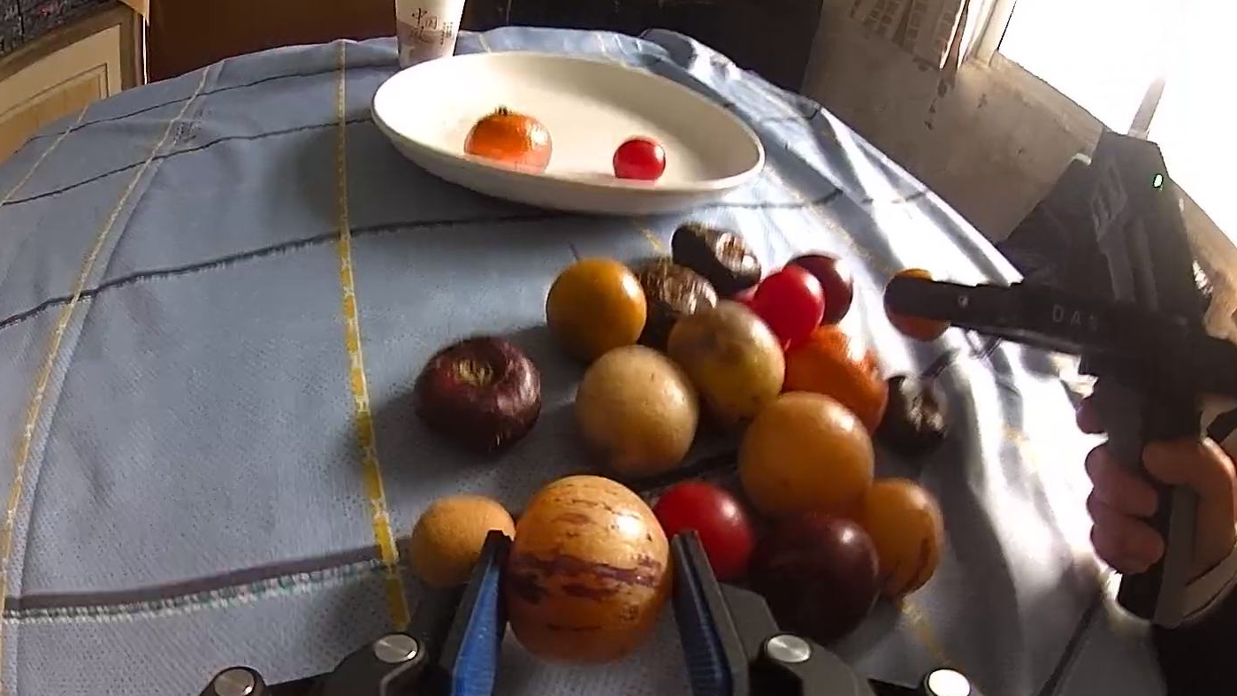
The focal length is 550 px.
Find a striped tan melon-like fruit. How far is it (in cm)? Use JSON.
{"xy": [590, 569], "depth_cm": 9.9}
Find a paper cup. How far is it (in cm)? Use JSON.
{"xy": [428, 26], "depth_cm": 38.9}
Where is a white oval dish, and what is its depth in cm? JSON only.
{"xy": [687, 118], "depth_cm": 37.7}
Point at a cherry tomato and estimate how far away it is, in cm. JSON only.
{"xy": [640, 158], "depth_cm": 28.2}
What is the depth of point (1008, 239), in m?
0.99
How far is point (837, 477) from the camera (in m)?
0.16
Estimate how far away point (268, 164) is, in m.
0.27
